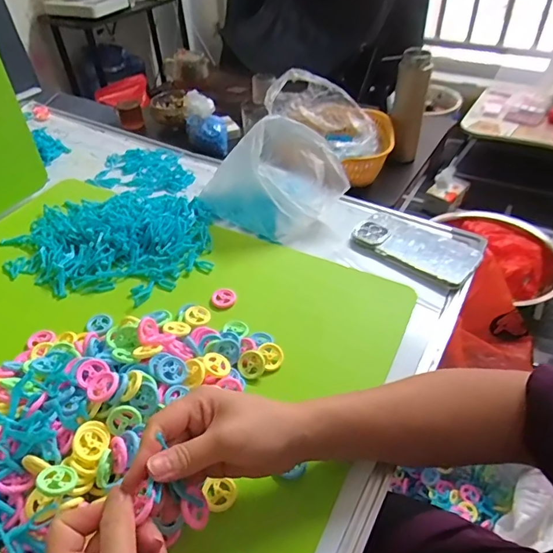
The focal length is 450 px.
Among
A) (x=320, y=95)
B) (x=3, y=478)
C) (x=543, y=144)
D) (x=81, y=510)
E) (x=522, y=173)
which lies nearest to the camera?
(x=81, y=510)

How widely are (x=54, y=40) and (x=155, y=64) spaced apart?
0.539 m

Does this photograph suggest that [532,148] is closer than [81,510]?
No

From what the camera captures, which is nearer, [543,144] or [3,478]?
[3,478]

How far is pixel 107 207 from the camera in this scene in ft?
2.142

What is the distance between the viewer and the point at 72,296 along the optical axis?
55.2 centimetres

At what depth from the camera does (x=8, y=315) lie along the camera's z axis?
538 millimetres

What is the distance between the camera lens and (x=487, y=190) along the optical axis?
1552mm

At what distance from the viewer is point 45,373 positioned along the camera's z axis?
436mm

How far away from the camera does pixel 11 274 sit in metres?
0.573

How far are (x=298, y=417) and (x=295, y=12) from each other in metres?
1.594

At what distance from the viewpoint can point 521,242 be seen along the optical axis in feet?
3.733

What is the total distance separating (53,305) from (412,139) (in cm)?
77.0

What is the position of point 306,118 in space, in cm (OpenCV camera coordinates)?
(6.0, -31.8, 91.9)

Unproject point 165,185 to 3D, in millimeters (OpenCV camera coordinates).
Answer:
(-181, -148, 729)

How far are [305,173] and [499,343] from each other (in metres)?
0.589

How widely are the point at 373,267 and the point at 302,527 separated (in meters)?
0.344

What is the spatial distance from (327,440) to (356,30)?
1.320 metres

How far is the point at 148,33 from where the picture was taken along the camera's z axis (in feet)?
5.972

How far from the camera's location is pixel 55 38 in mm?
1518

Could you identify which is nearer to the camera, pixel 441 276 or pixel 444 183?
pixel 441 276

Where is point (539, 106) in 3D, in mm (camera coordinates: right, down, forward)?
(800, -516, 1408)

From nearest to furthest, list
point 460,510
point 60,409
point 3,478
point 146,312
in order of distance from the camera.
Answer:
point 3,478
point 60,409
point 146,312
point 460,510
